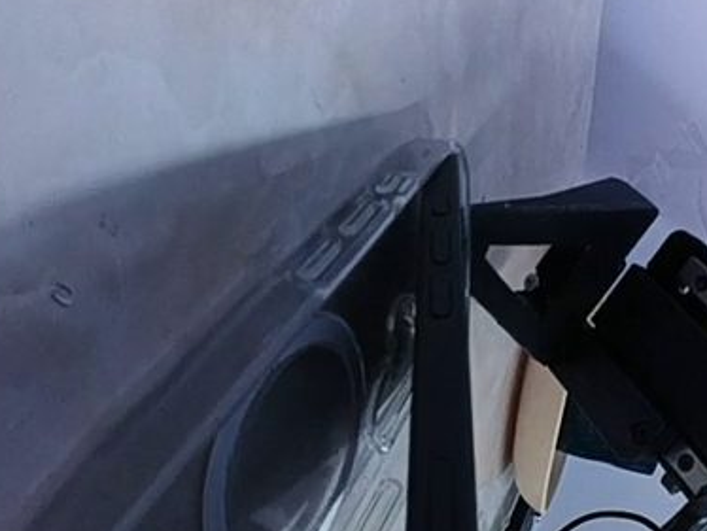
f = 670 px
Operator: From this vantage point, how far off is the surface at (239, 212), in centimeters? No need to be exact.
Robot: 10 cm
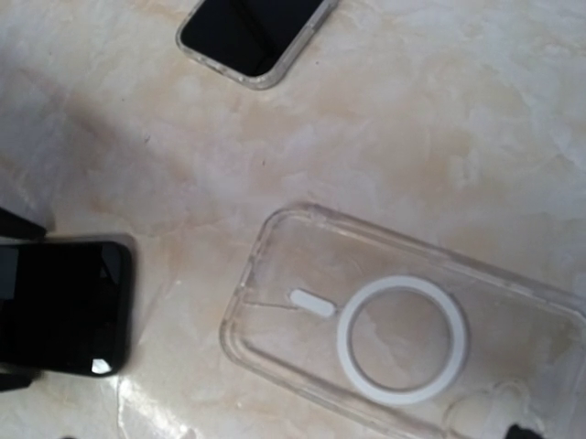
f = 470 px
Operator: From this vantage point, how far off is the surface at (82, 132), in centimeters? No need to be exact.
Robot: 27 cm
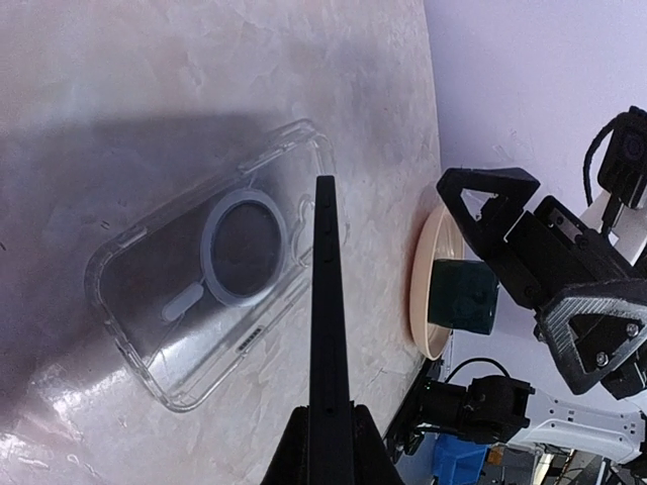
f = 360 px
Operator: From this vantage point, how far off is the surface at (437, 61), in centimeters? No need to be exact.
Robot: 48 cm
